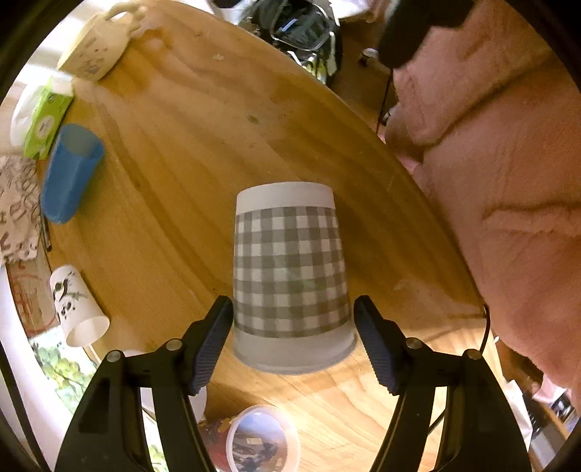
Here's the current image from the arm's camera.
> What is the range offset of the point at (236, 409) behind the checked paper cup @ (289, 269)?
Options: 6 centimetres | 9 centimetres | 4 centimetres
9 centimetres
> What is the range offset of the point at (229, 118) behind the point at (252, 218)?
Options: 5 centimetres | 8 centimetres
5 centimetres
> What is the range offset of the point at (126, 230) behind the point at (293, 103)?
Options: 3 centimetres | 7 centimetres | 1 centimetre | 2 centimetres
3 centimetres
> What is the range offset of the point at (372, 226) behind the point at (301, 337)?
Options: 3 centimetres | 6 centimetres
6 centimetres
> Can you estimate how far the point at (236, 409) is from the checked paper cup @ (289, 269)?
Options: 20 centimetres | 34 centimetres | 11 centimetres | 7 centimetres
20 centimetres
